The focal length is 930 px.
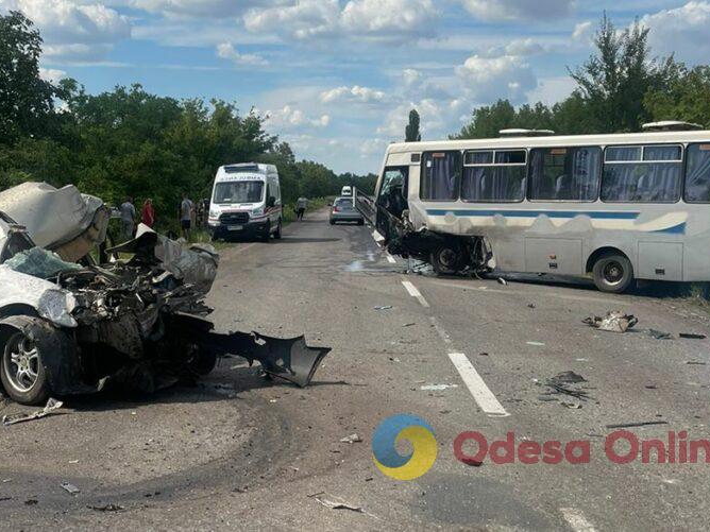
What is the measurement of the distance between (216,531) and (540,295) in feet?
43.5

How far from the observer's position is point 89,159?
39935mm

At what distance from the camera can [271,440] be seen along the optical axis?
6.55 m

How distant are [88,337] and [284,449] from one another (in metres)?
2.06

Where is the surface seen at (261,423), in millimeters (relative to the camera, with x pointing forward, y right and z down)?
(7044, -706, 1193)

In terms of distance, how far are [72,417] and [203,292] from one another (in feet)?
5.25

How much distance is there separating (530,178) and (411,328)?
26.9 feet

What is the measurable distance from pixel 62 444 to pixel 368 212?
716 inches

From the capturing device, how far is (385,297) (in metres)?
16.1

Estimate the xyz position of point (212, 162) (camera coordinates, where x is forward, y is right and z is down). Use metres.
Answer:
(62.39, -9.62, -6.93)

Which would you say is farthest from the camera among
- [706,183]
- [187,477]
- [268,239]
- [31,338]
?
[268,239]

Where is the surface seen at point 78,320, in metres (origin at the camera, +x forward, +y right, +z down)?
(7.16, -2.14, 0.42)

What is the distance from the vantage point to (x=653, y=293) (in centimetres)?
1859

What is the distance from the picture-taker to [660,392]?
850 centimetres

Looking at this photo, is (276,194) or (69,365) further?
(276,194)

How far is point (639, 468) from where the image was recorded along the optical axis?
599 centimetres

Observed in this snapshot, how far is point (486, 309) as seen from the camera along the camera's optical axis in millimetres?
14786

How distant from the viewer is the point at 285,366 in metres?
8.50

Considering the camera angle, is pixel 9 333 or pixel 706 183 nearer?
pixel 9 333

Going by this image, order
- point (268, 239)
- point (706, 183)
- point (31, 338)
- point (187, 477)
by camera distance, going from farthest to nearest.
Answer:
point (268, 239)
point (706, 183)
point (31, 338)
point (187, 477)

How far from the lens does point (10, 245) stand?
8043 millimetres

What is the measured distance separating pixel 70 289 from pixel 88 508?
9.43ft

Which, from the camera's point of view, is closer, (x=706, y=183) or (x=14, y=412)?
(x=14, y=412)
